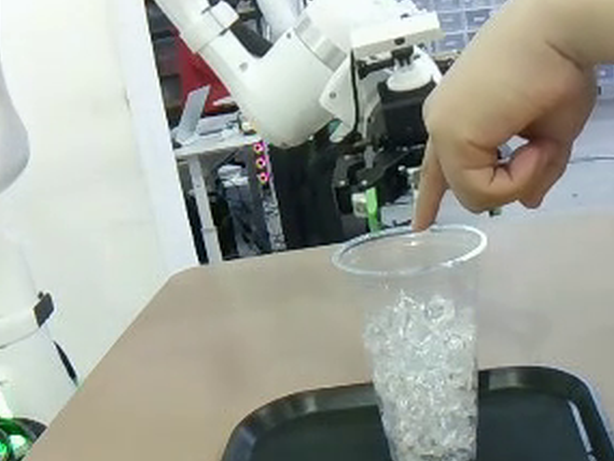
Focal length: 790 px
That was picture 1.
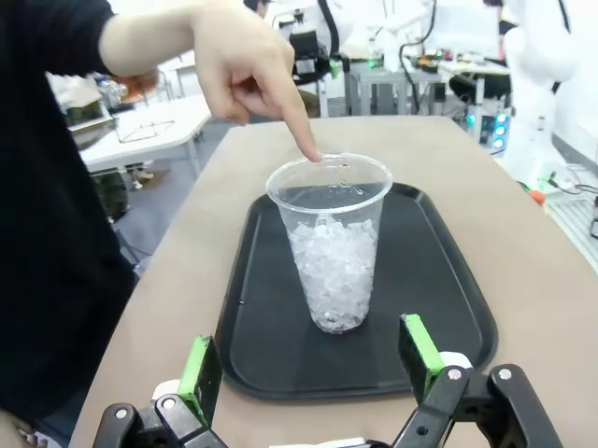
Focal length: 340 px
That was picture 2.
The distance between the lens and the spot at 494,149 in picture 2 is 98.2 inches.
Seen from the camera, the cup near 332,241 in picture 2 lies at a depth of 9.1 inches.
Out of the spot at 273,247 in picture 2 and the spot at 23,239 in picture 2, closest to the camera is the spot at 23,239 in picture 2.
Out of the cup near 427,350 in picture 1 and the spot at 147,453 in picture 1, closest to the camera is the cup near 427,350 in picture 1.
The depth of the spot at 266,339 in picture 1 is 29.4 inches.
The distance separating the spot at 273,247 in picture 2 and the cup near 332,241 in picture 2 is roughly 8.0 inches.
